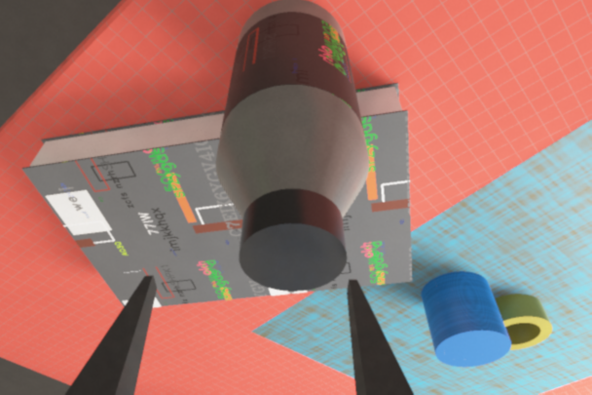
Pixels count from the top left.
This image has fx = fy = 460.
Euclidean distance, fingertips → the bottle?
I estimate 4.0 centimeters.
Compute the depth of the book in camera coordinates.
Maybe 26.3 centimeters.
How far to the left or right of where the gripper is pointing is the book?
From here, 4.6 centimeters left.
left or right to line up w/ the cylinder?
Going by the photo, right.
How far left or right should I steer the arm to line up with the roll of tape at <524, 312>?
Probably 18.3 centimeters right.
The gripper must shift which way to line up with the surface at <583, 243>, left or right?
Confirmed: right.
